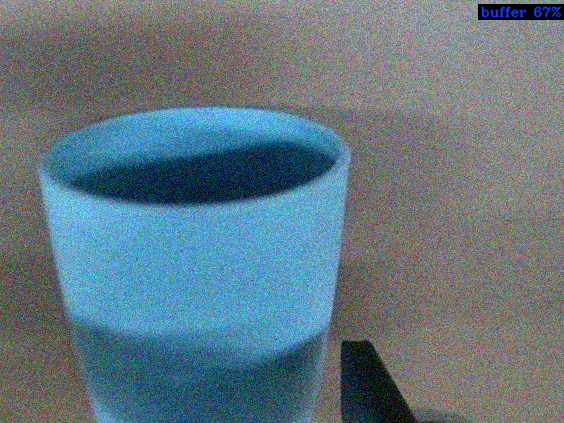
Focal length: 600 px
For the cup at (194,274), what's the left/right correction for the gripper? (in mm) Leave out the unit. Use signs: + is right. 8
